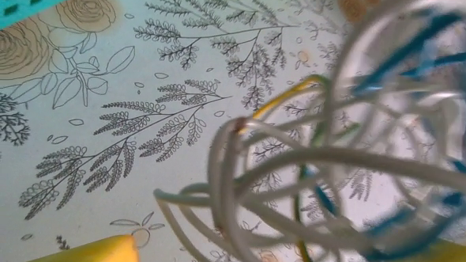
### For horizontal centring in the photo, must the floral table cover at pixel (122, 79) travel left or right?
right

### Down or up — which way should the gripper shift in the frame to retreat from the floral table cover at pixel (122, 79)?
down

